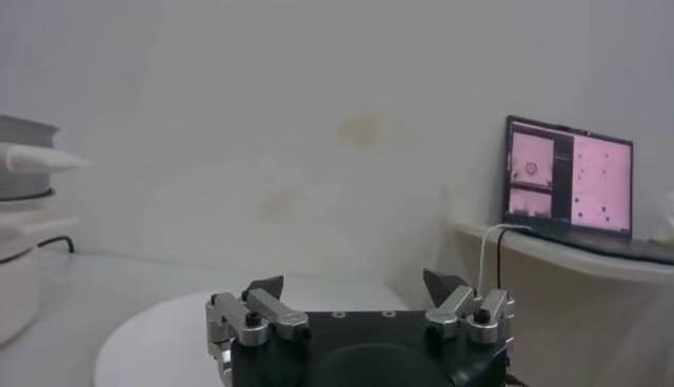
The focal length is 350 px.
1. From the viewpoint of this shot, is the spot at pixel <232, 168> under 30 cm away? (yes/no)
No.
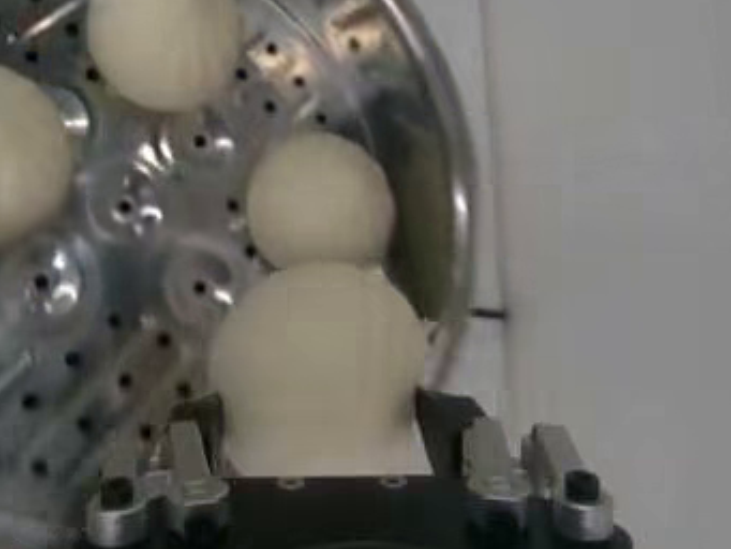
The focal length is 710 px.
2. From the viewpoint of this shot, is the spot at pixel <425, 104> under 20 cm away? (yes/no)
No.
